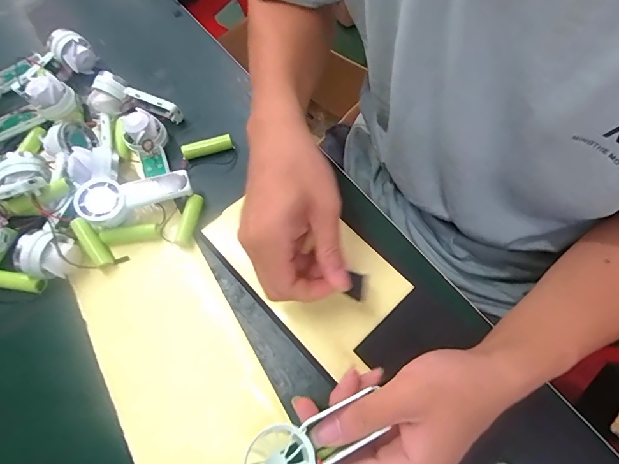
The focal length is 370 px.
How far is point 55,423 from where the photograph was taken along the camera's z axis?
324mm

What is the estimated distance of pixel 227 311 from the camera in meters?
0.326

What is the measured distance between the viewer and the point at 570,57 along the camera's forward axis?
195mm

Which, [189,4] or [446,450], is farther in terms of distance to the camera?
[189,4]

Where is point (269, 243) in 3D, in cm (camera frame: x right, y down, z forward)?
(-2.5, 0.8, 24.8)

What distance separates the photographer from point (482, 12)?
207 mm

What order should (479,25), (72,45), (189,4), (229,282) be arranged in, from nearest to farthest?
(479,25) < (229,282) < (72,45) < (189,4)

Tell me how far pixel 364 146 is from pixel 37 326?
389 millimetres

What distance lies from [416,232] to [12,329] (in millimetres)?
397

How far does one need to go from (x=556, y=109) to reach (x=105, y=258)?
14.52 inches

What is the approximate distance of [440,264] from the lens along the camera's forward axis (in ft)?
1.407

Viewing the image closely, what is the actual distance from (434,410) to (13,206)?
0.372 meters

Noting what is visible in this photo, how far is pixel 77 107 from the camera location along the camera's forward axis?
415 mm

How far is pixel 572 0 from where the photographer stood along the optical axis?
0.175 m

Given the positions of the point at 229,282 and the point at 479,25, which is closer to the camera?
the point at 479,25

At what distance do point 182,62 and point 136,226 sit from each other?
0.250 m

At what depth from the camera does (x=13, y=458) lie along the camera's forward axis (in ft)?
1.029

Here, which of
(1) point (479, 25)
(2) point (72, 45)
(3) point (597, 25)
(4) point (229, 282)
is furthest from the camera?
(2) point (72, 45)

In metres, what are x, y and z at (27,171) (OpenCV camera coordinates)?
(-0.255, -0.056, 0.369)

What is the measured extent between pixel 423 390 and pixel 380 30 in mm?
249

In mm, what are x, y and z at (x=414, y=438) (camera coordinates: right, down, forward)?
(64, 123, 217)

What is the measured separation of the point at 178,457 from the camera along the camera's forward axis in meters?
0.284

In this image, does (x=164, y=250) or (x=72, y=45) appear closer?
(x=164, y=250)
